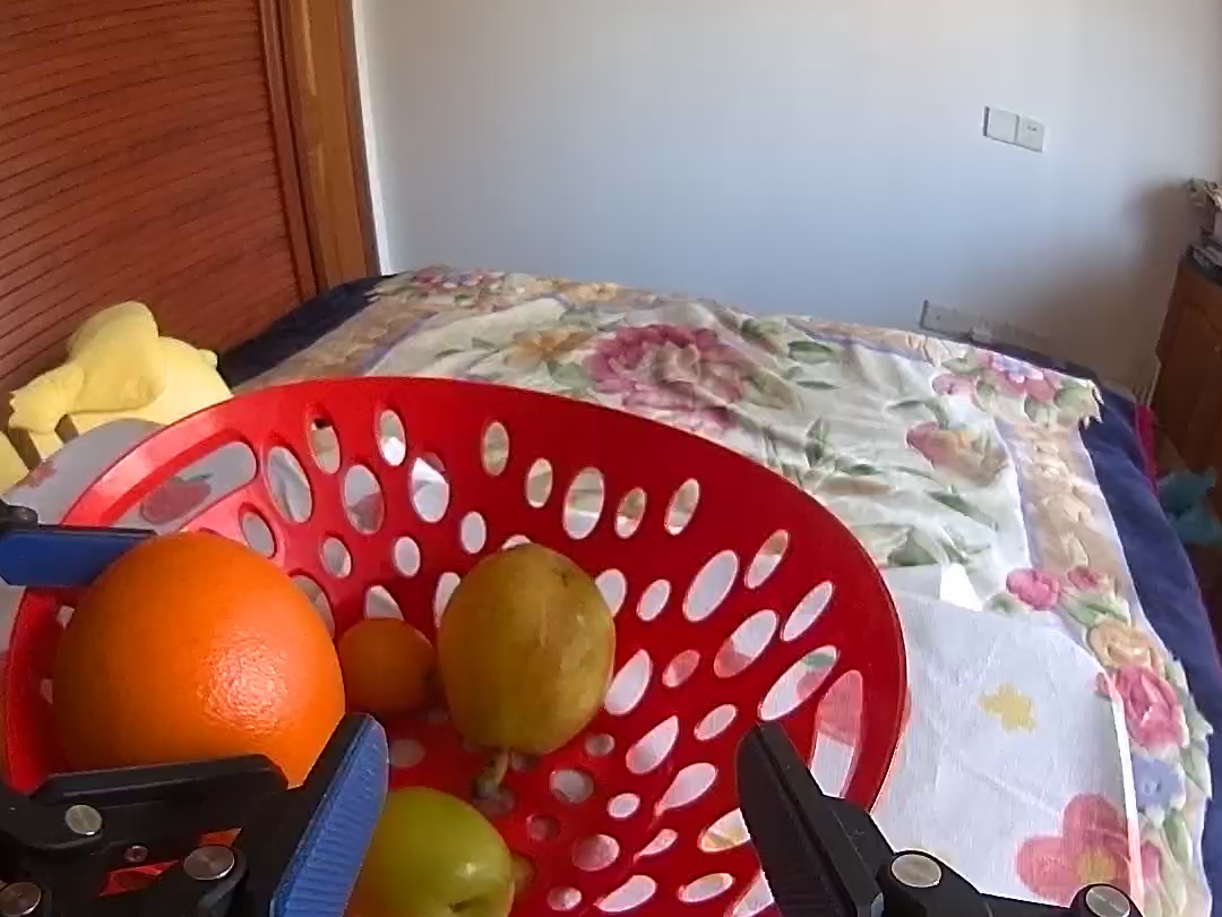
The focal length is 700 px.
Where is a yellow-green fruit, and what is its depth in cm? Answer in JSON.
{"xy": [525, 646], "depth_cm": 21.3}
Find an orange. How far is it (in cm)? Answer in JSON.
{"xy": [192, 652], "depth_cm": 14.0}
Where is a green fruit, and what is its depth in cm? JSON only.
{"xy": [438, 886], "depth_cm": 15.8}
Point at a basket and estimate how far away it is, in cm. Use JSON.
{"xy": [751, 610], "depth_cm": 20.8}
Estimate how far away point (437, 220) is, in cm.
210.8
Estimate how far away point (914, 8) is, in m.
1.191
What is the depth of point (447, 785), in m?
0.231
